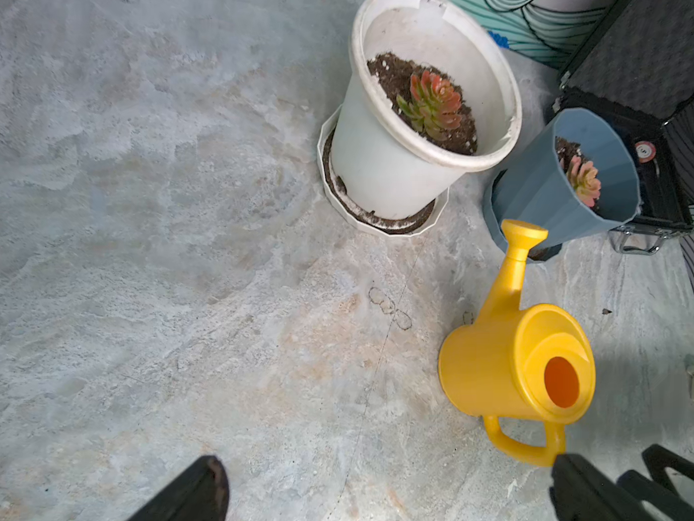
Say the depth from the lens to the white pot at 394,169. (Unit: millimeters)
302 millimeters.

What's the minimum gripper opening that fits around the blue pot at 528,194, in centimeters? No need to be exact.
12 centimeters.

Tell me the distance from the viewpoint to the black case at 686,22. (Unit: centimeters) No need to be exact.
50 centimeters.

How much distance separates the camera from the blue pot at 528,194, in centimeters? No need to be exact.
40 centimeters.

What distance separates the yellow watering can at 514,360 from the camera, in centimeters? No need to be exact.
28 centimeters.

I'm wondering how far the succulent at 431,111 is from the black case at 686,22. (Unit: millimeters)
488 millimeters.

